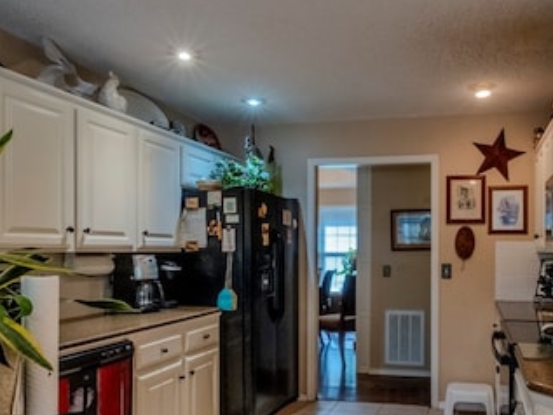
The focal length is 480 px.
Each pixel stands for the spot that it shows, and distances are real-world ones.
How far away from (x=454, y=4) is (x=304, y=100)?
1683mm

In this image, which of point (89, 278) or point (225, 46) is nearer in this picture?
point (225, 46)

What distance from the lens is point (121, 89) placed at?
142 inches

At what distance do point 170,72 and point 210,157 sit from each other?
0.87 metres

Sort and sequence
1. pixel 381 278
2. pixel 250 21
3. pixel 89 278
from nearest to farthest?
pixel 250 21, pixel 89 278, pixel 381 278

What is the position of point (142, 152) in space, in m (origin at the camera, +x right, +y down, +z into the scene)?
(-0.79, -0.33, 3.36)

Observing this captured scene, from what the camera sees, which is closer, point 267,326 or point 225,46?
point 225,46

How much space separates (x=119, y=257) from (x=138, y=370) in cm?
93

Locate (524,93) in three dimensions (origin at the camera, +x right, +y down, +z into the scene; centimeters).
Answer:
(177, -83, 322)

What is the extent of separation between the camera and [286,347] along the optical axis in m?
4.02

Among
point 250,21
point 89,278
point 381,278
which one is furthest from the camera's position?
point 381,278

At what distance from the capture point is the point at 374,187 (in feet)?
17.0

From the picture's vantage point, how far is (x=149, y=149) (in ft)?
11.2

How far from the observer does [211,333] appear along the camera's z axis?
3.44 metres

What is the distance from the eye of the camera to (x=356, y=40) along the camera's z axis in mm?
2637

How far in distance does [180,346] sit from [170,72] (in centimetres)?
171

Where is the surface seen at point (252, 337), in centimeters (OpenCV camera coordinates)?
(-15, 94, 353)

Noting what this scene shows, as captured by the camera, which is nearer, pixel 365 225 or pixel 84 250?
pixel 84 250

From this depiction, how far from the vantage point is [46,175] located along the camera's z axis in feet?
8.95

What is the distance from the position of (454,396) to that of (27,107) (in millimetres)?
3191

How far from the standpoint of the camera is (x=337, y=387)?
456 cm

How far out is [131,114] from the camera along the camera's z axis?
11.8ft

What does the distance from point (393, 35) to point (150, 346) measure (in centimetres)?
215
